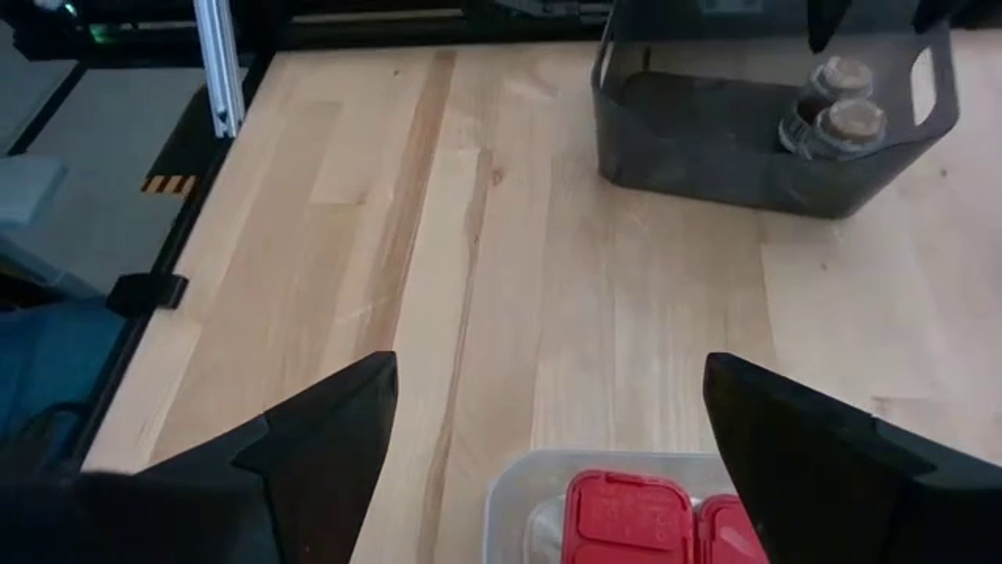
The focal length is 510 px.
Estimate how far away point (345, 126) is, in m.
0.43
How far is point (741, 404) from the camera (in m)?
0.09
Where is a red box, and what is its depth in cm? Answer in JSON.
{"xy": [628, 519], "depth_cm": 18.9}
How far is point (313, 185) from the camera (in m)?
0.41
